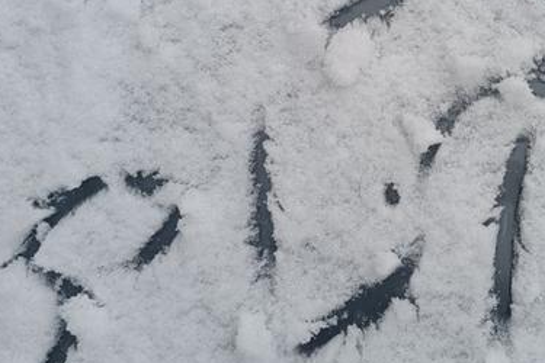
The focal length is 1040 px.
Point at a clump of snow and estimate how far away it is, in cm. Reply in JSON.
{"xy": [348, 54], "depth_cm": 71.0}
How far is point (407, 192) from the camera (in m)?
0.70
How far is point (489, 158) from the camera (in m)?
0.70
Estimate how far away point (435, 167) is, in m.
0.70
